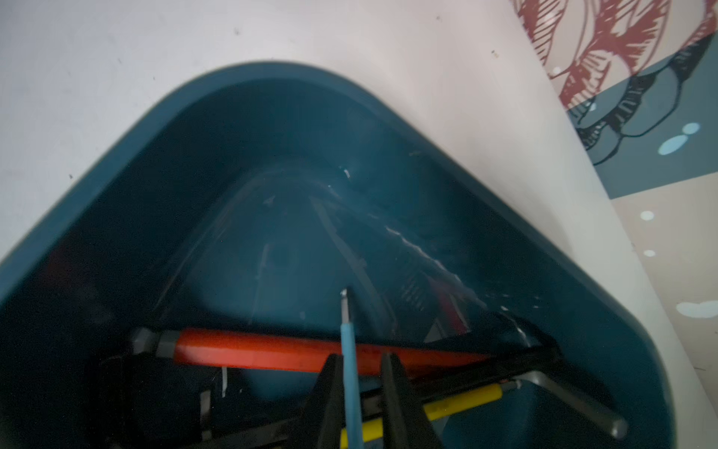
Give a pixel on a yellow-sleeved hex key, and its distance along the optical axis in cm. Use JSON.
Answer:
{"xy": [459, 400], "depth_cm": 13.4}

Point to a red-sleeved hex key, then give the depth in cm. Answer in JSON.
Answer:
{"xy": [272, 349], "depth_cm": 11.5}

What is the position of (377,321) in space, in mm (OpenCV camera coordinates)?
(10, 52, 143)

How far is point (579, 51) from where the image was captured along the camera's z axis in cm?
21.2

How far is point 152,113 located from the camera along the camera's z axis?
6.8 cm

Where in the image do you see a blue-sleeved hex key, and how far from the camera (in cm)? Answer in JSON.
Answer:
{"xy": [349, 346], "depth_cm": 10.6}

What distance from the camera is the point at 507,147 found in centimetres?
19.6

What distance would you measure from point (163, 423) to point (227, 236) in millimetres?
79

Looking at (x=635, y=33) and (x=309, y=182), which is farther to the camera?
(x=635, y=33)

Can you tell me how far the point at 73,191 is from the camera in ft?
0.200

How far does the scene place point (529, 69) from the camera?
21.5 centimetres

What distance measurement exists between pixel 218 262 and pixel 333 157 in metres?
0.072

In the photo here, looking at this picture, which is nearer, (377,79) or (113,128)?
(113,128)

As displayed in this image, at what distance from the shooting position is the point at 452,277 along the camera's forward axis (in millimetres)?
160

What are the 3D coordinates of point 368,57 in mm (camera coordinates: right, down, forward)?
(6, -101, 165)

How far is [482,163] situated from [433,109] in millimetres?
52

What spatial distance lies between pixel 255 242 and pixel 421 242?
0.303 ft

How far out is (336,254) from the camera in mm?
140

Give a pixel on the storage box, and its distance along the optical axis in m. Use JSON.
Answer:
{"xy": [272, 72], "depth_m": 0.077}

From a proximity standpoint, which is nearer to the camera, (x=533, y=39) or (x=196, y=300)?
(x=196, y=300)

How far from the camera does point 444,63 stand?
18.5 cm
